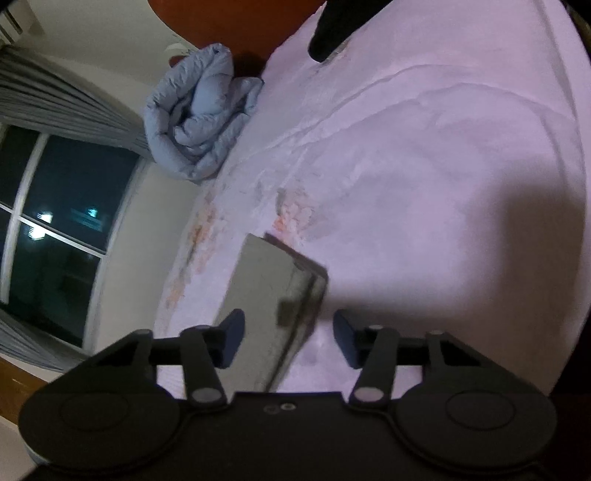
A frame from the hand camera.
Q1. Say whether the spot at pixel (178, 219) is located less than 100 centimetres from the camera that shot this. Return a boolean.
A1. False

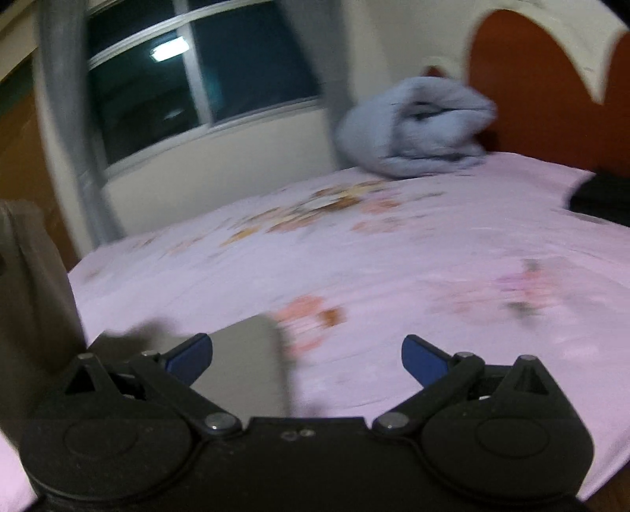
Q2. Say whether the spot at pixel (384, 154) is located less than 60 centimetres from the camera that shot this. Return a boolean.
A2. False

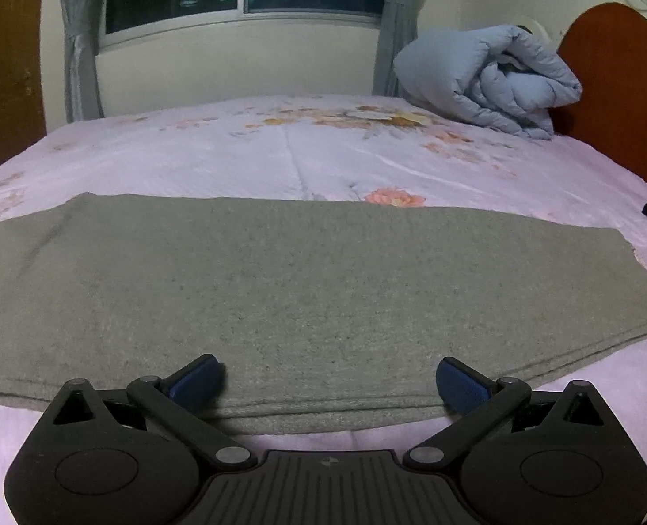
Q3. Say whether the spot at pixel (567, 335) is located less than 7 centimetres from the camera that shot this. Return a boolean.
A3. False

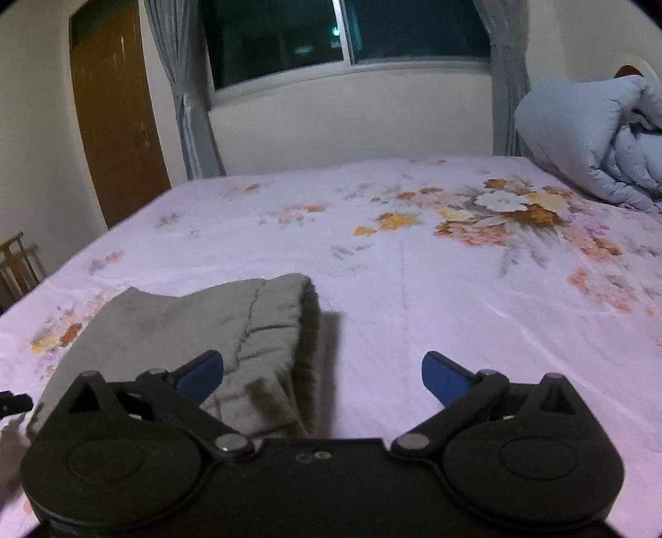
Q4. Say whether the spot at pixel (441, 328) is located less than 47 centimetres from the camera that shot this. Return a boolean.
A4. True

